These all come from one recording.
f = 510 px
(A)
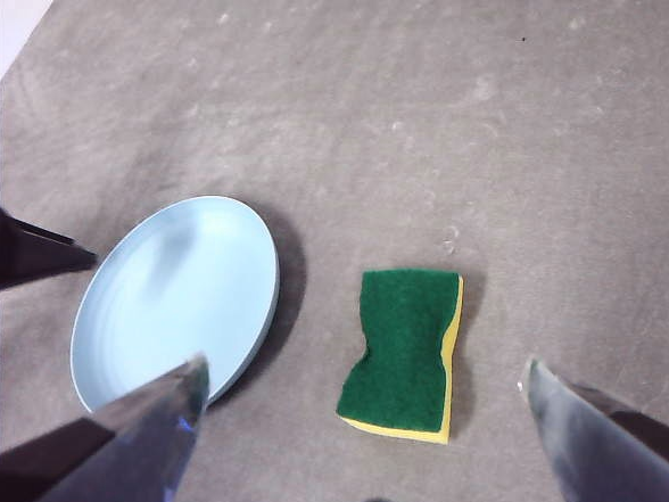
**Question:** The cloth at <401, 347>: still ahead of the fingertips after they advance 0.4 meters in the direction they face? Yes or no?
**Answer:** no

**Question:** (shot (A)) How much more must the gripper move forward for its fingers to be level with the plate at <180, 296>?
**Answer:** approximately 0.293 meters

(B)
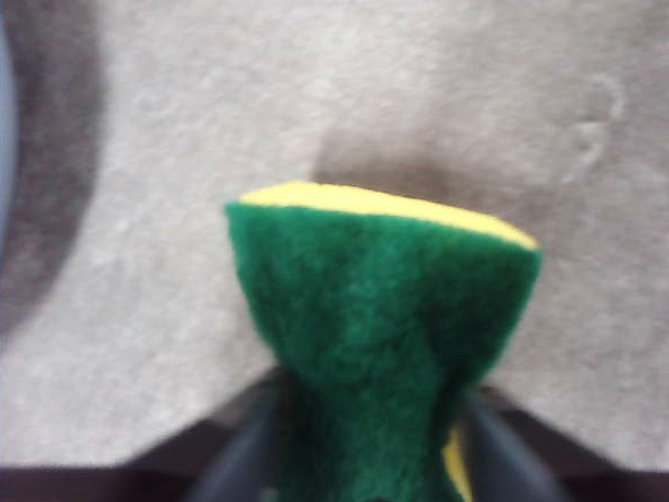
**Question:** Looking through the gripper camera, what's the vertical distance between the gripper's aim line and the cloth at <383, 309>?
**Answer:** up 0.024 meters

